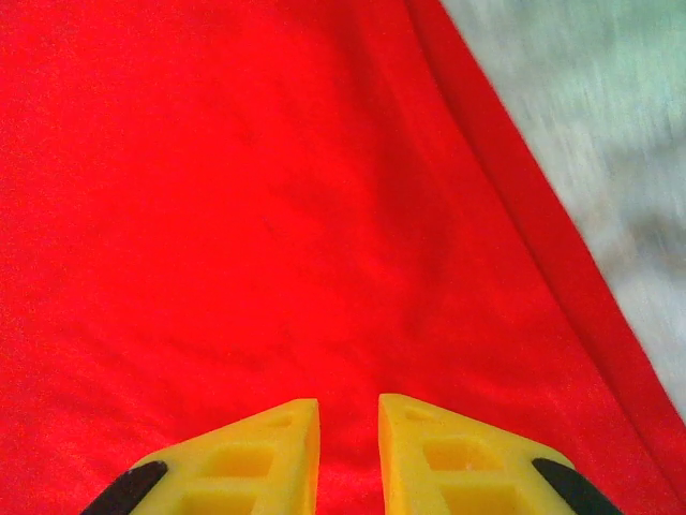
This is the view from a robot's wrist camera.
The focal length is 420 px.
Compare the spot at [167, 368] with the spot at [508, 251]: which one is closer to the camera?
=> The spot at [508, 251]
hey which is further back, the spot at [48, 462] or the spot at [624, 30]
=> The spot at [48, 462]
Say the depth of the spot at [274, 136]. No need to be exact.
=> 19 cm
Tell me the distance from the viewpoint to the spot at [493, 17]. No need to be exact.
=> 16 cm
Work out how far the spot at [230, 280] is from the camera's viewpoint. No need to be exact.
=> 19 cm
